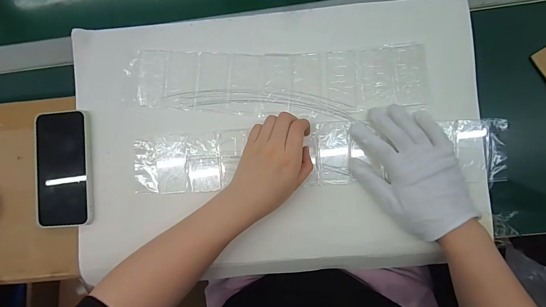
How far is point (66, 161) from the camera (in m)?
0.380
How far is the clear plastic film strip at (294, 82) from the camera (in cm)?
38.7
